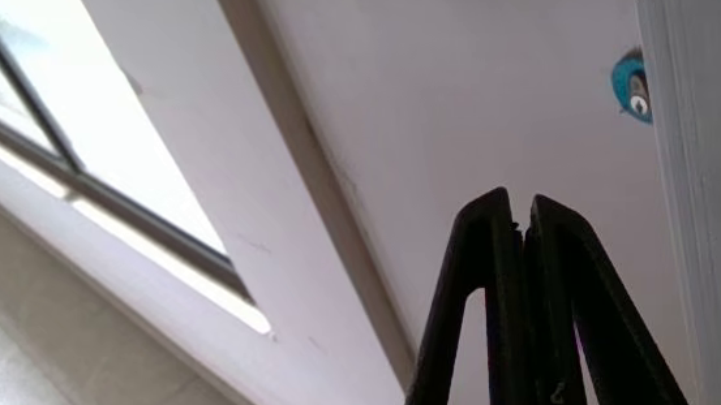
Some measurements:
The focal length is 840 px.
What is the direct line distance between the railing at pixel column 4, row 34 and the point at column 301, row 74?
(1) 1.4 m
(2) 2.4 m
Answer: (1)
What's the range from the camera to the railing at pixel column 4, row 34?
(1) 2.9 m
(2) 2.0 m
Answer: (2)
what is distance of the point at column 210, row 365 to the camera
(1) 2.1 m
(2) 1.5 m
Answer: (1)
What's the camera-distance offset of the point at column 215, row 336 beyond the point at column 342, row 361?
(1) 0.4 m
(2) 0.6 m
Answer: (2)
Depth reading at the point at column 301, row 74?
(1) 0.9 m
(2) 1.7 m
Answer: (1)
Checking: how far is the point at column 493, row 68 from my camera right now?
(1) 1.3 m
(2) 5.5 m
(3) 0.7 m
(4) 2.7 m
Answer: (3)
